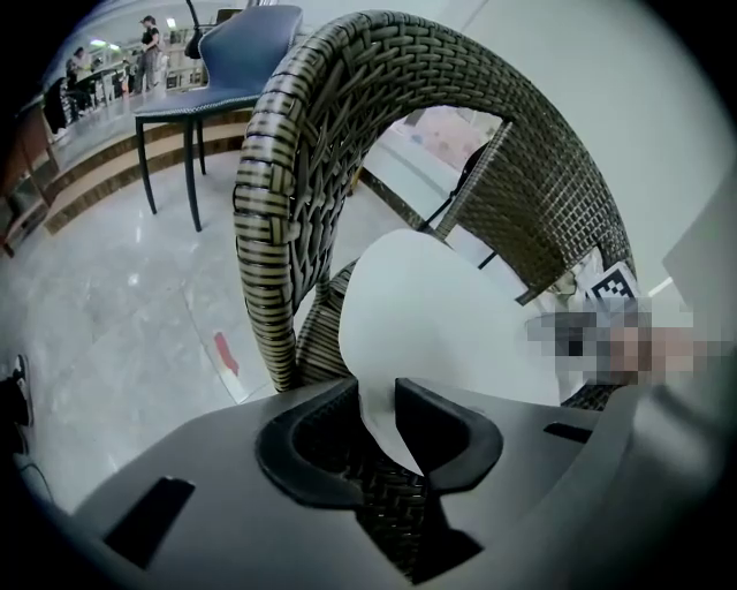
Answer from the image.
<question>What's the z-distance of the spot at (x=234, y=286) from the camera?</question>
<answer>17.0 inches</answer>
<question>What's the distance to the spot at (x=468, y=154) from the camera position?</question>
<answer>25.7 inches</answer>
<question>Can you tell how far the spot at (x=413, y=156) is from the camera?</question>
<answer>29.5 inches</answer>
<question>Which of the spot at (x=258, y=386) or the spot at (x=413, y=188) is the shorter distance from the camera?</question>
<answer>The spot at (x=258, y=386)</answer>
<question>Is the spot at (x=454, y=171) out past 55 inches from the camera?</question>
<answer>Nope</answer>
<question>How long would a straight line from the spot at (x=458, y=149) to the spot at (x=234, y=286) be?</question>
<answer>42.6 inches</answer>
